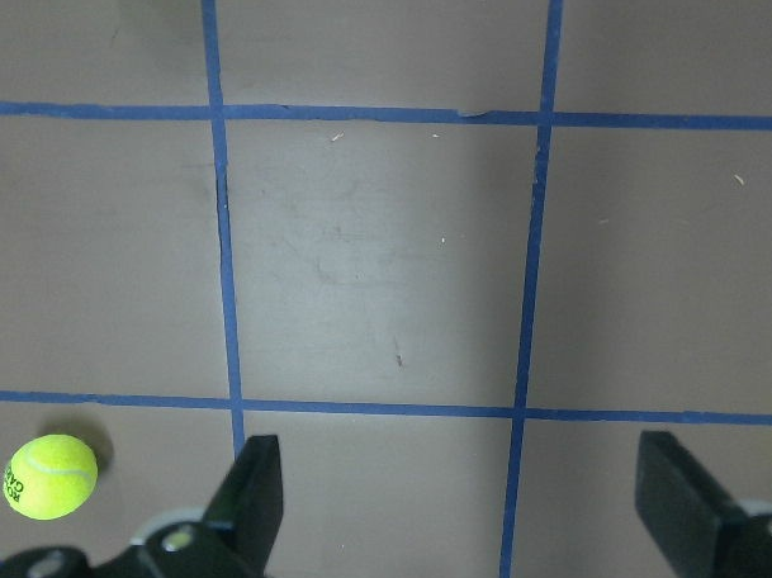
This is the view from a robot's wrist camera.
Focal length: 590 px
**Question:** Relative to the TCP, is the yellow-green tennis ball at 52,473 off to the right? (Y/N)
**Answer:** N

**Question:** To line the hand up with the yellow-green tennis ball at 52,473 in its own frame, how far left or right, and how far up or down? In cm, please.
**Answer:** 30.4 cm to the left, 15.9 cm down

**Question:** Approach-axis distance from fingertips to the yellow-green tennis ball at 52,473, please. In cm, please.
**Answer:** 27.3 cm

